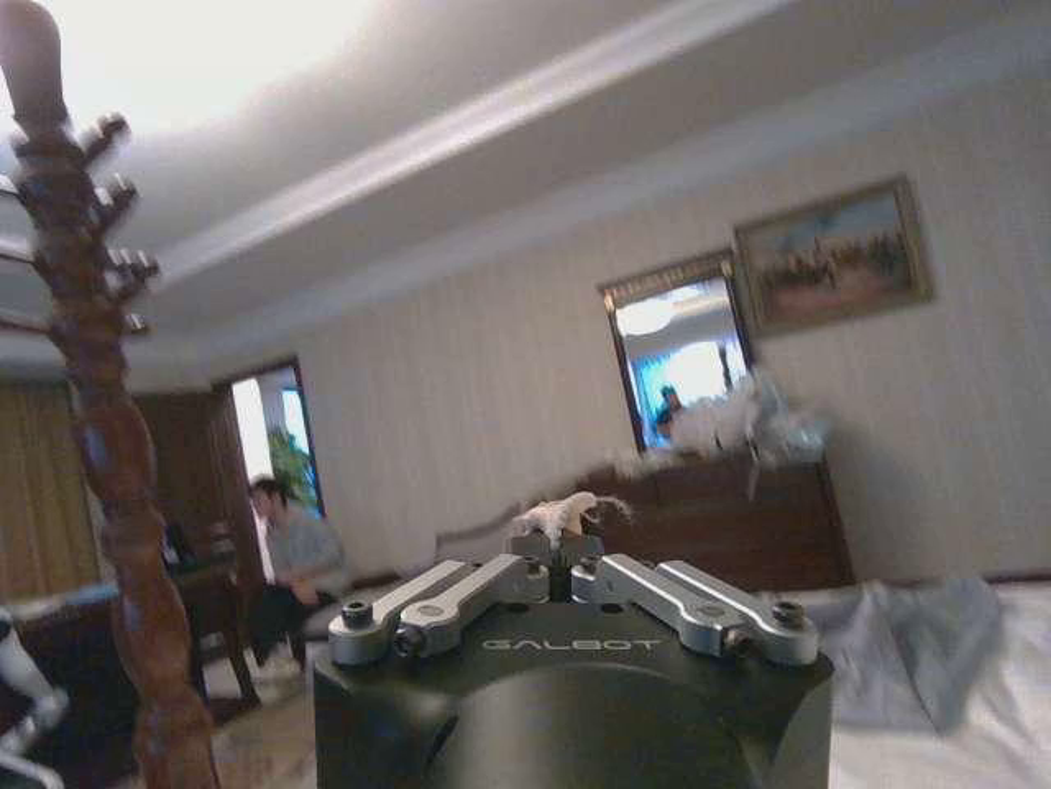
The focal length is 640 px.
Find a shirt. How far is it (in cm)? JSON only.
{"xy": [304, 543], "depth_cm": 374.9}
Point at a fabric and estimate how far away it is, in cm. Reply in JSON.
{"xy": [45, 526], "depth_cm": 450.4}
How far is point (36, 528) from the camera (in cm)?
446.5
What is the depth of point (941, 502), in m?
3.018
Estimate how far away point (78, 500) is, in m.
4.710
